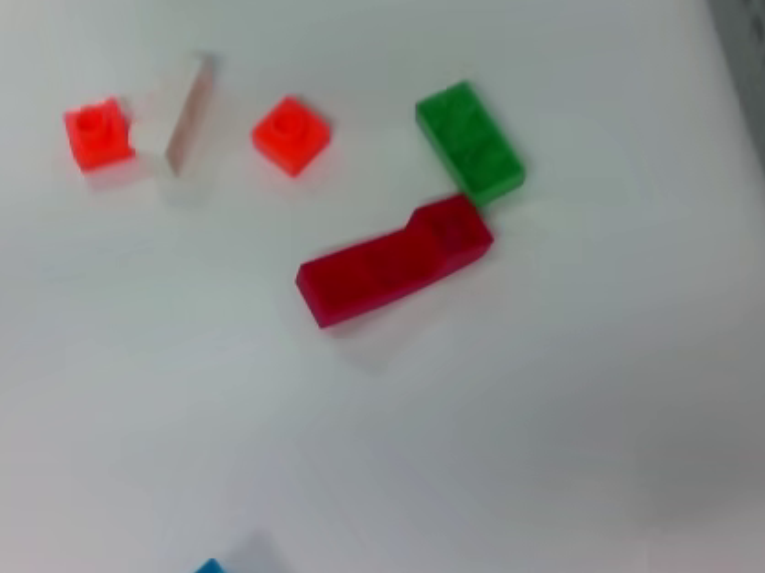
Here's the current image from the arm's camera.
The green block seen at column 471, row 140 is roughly 1.7 centimeters across.
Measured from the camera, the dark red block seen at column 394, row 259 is 27.6 centimeters away.
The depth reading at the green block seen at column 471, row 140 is 28.8 centimeters.
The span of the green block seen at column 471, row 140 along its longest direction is 3.3 centimeters.
